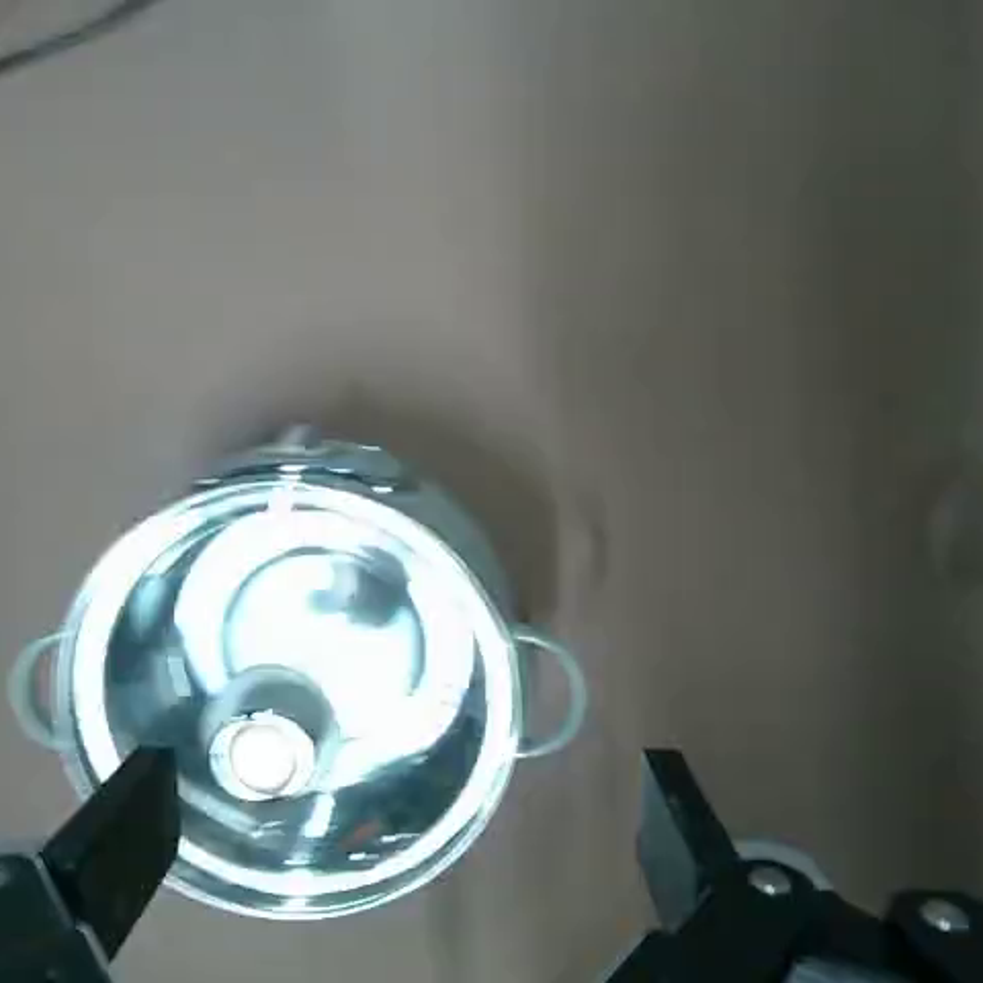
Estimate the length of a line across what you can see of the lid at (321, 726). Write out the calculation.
Actual span ≈ 25.5 cm
Edge pixels: (134, 531), (450, 861)
Span in the image = √((450 - 134)² + (861 - 531)²) = 457 px
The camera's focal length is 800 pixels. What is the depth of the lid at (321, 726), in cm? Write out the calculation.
Distance from the camera = focal length · actual span / span in the image = 800 · 25.5 / 457 = 44.6 cm
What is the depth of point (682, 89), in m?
0.496
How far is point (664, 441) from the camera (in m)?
0.528
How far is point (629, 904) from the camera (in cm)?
57.3
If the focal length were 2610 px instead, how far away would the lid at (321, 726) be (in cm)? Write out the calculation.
Distance from the camera = focal length · actual span / span in the image = 2610 · 25.5 / 457 = 145.6 cm
